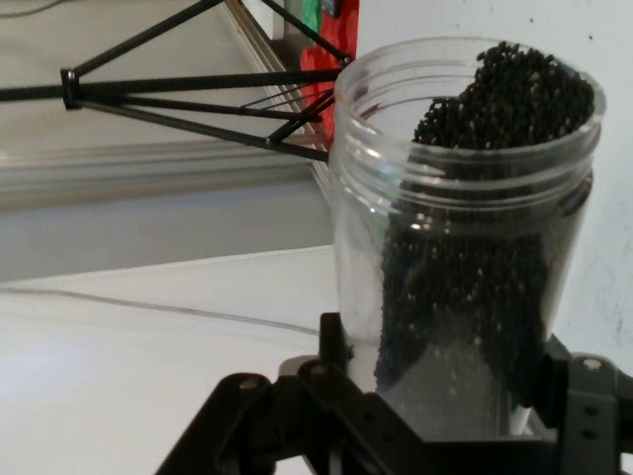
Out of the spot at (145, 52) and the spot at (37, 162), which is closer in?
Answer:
the spot at (37, 162)
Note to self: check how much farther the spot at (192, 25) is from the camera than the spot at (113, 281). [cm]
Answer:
121 centimetres
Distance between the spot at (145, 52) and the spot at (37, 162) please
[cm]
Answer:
90 centimetres
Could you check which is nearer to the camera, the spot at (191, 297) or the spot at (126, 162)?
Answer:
the spot at (191, 297)
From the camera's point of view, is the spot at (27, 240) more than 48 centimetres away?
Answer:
yep
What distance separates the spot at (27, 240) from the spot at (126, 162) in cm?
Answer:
23 centimetres
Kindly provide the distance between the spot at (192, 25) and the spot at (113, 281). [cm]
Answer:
147 centimetres
